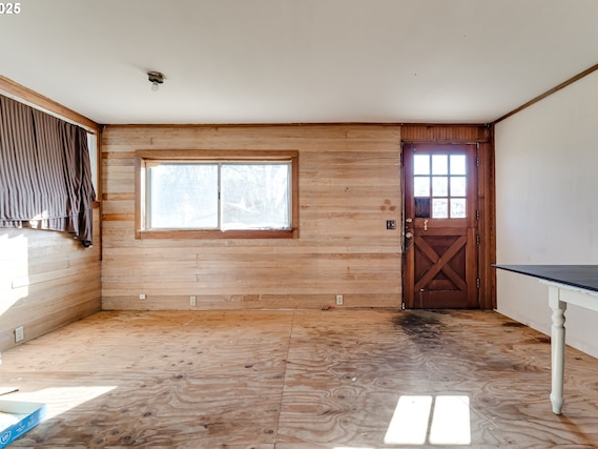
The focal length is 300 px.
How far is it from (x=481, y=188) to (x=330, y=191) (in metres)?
2.04

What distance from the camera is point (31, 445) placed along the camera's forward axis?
162cm

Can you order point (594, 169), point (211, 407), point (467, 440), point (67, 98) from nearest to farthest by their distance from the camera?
point (467, 440) < point (211, 407) < point (594, 169) < point (67, 98)

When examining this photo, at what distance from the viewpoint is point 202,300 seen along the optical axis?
404cm

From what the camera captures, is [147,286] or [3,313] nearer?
[3,313]

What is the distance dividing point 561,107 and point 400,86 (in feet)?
5.17

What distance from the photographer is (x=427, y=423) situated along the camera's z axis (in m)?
1.73

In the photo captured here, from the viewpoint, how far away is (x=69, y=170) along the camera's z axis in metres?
3.59

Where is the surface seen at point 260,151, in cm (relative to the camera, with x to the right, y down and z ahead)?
(-51, -97, 403)

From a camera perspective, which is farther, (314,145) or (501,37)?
(314,145)

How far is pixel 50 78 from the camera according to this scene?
111 inches

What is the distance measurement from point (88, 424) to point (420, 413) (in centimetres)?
197

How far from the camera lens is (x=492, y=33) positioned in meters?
2.06

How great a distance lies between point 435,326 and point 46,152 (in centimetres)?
463

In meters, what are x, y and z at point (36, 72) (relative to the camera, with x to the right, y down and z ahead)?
(-2.30, -1.34, 2.70)

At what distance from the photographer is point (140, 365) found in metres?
2.52

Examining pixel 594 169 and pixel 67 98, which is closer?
pixel 594 169

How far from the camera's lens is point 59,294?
348 cm

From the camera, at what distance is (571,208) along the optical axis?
273cm

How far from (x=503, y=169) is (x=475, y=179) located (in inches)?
13.5

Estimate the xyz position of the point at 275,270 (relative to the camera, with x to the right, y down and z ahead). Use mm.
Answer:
(-303, 619, 4021)

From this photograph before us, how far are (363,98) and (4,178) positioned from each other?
3.50 meters

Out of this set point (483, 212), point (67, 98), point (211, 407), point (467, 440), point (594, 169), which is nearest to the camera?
point (467, 440)
